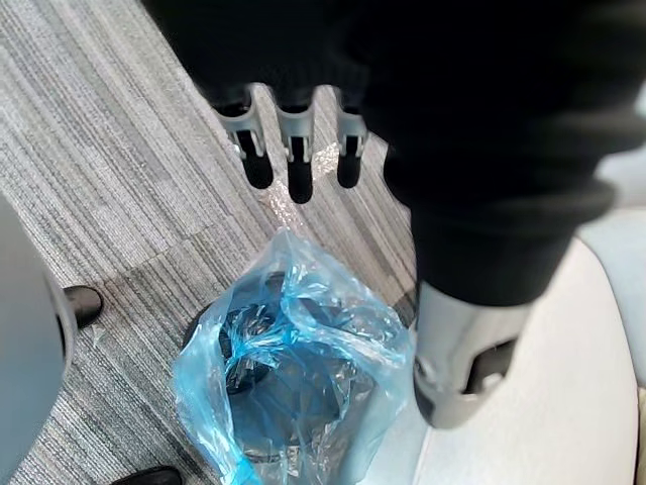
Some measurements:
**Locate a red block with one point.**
not in this picture

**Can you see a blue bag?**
yep

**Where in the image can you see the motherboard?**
not in this picture

